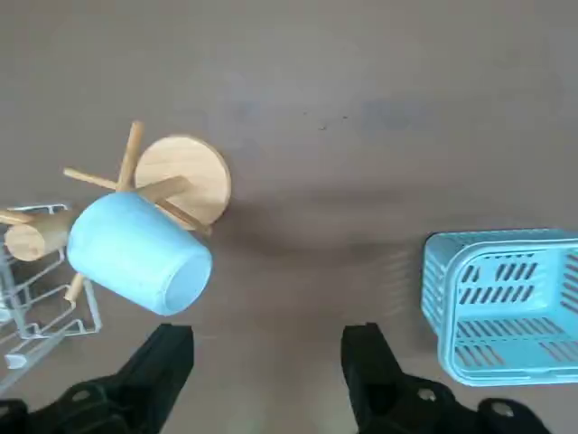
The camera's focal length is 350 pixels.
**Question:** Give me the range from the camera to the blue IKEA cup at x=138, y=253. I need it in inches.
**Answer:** around 9.5in

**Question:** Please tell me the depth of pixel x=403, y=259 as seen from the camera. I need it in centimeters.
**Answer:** around 58.9cm

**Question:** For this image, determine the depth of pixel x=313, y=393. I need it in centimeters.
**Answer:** around 64.8cm

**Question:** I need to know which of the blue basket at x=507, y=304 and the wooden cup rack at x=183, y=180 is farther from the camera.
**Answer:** the blue basket

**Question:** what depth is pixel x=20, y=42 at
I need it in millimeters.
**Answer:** around 506mm

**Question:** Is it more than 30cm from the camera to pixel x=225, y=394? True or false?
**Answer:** true

